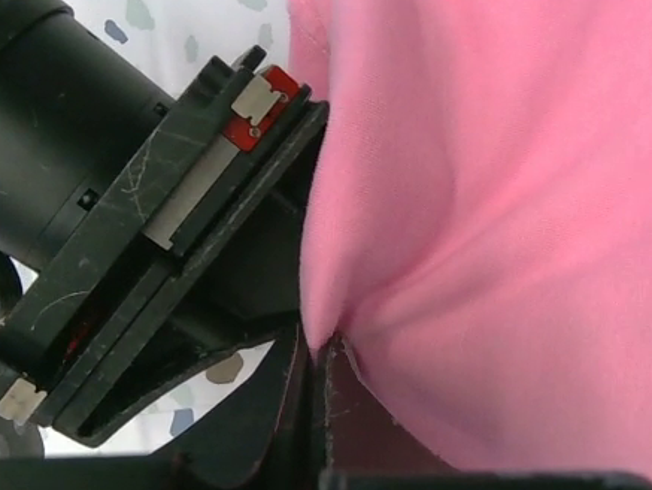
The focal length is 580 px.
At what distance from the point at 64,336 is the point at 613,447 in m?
0.137

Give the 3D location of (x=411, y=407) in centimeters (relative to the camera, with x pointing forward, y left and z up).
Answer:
(16.0, -2.4, -4.5)

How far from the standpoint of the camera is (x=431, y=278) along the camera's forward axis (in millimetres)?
160

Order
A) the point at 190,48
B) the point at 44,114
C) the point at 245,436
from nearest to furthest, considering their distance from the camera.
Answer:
the point at 245,436
the point at 44,114
the point at 190,48

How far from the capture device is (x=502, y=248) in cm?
15.7

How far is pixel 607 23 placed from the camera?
0.156m

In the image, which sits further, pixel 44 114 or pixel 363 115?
pixel 363 115

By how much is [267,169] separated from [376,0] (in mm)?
57

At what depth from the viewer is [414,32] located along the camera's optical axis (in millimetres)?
155

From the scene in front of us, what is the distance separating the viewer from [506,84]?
16.0cm

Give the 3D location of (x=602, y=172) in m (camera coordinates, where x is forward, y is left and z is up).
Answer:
(0.153, -0.074, 0.019)

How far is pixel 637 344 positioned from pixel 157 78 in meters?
0.209

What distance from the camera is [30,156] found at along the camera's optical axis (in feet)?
0.398

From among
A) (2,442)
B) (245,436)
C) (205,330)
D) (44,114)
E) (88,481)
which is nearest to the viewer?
(88,481)

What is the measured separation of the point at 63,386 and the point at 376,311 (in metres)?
0.079

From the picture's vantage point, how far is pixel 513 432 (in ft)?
0.508

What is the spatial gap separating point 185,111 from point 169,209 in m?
0.022

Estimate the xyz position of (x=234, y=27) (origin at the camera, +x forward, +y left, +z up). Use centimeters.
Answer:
(23.4, 3.6, 8.7)

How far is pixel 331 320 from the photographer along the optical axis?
14.7 centimetres

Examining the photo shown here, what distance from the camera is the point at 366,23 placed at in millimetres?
147

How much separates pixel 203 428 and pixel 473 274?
0.095 meters

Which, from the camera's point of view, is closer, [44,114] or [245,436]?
[245,436]

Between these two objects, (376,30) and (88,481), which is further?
(376,30)
